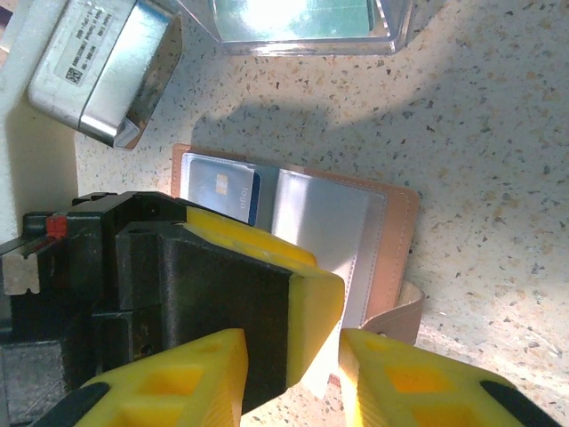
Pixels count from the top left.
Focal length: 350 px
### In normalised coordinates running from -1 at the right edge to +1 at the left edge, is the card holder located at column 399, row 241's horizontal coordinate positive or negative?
negative

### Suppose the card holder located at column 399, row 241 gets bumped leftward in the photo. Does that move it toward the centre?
yes

